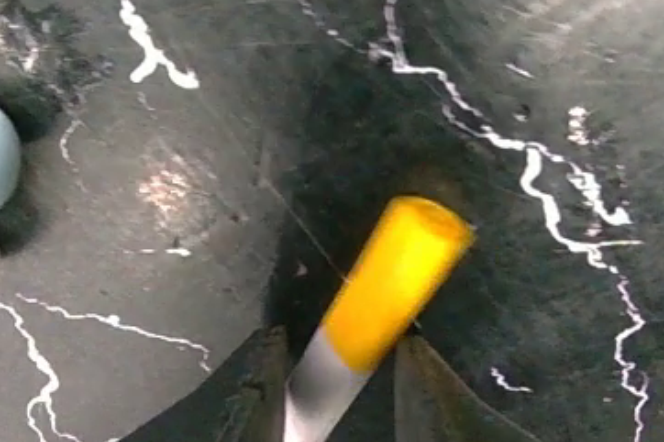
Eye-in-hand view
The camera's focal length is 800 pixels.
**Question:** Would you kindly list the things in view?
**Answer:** A yellow and white cylindrical object, dark gripper jaws, a dark marbled surface, and part of a pale rounded object.

**Question:** Looking at this photo, what's the depth of the yellow cap seen at (393, 279)?
**Answer:** 5.1 in

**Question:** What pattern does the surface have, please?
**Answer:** It has jagged, branching white veins on a dark background, like marble.

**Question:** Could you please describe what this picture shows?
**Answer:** A gripper with dark jaws holds a white and yellow cylindrical object above a dark, marbled surface, with part of a pale rounded object at the left edge.

**Question:** For a two-finger grasp, how wide is the yellow cap seen at (393, 279)?
**Answer:** 0.5 in

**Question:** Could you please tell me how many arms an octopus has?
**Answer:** An octopus has eight arms.

